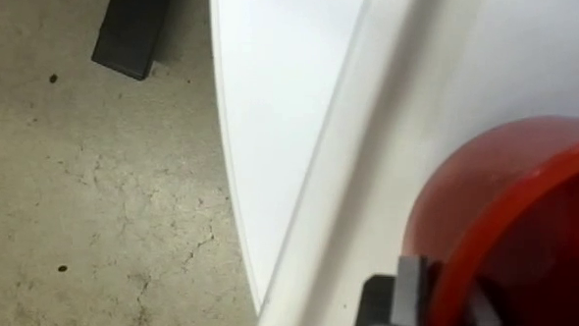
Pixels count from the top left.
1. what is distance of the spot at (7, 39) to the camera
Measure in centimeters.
100.7 cm
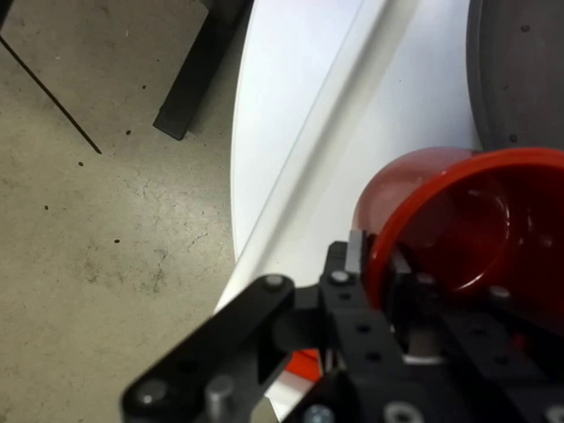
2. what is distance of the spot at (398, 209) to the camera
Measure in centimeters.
13.5 cm
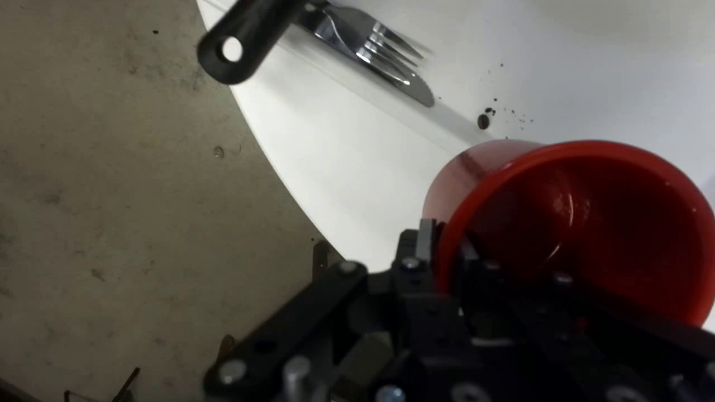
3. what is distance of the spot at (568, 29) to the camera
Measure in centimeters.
27.4 cm
